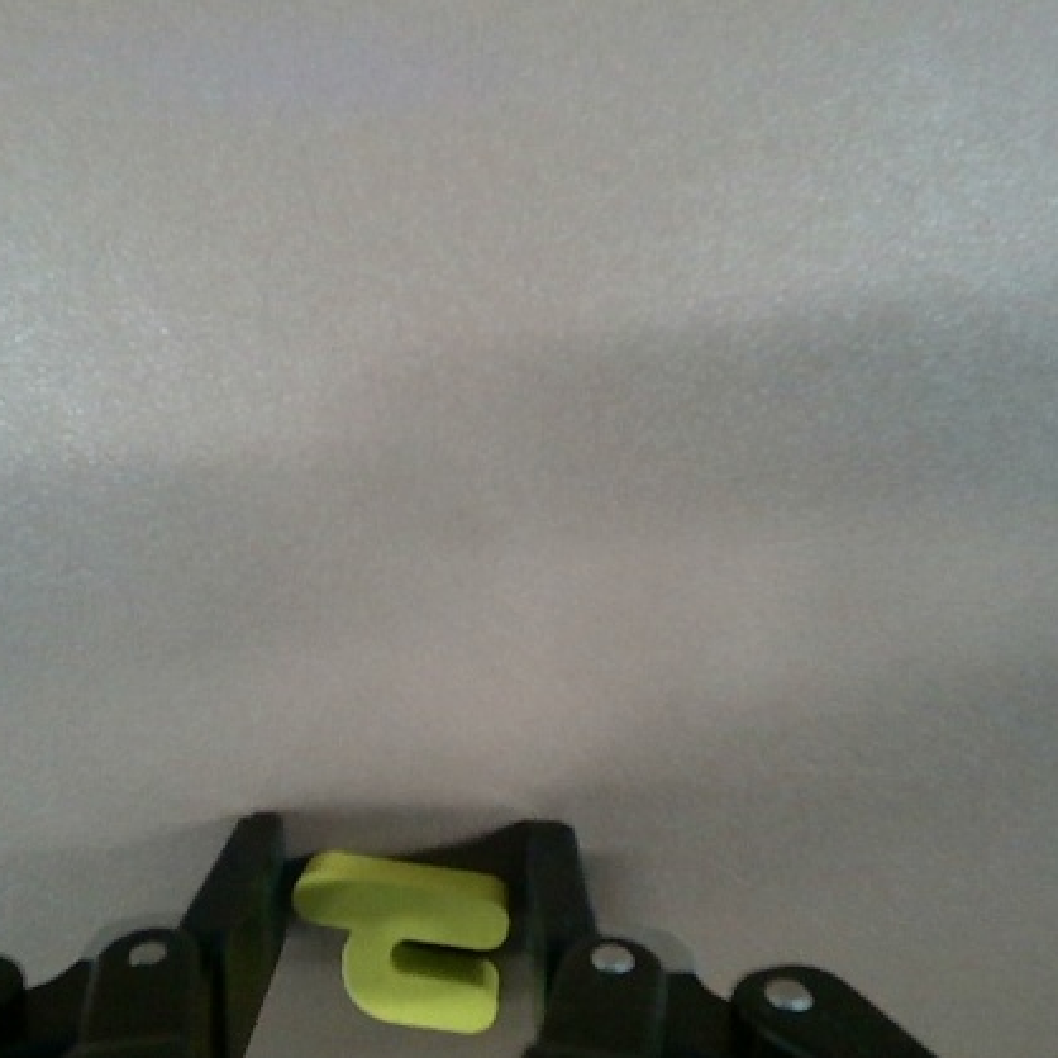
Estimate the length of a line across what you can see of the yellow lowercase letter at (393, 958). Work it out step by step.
Actual size ~ 2.5 cm
Endpoints: (384, 1021), (408, 861)
Size in the image = sqrt((408 - 384)**2 + (1021 - 861)**2) = 162 px
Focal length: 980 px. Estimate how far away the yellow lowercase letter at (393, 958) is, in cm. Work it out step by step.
Depth = focal length * actual size / size in the image = 980 * 2.5 / 162 = 15.1 cm
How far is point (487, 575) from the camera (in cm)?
14.8
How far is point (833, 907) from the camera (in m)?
0.15
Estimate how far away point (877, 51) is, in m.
0.14
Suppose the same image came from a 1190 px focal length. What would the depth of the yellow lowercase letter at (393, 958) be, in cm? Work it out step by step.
Depth = focal length * actual size / size in the image = 1190 * 2.5 / 162 = 18.4 cm
